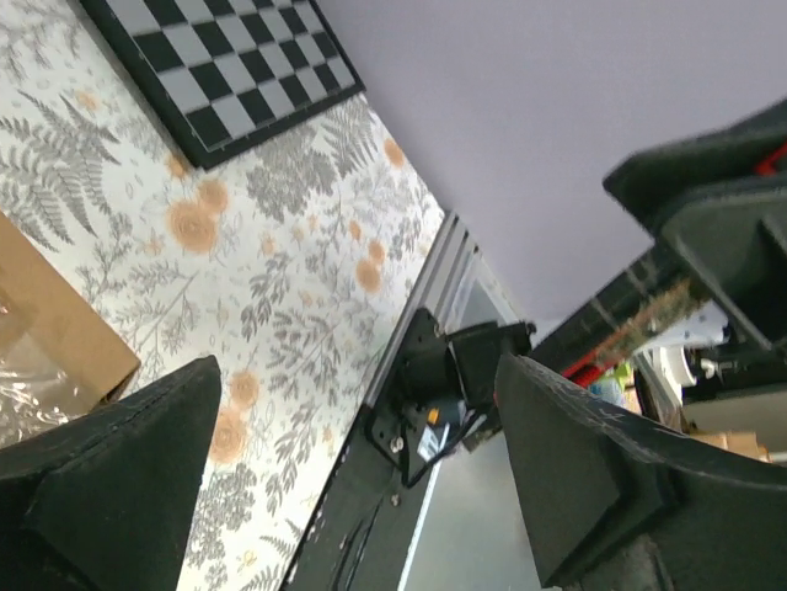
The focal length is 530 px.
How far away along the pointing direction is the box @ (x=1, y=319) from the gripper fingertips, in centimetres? roughly 1.5 cm
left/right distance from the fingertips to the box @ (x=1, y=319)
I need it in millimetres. left by 108 mm
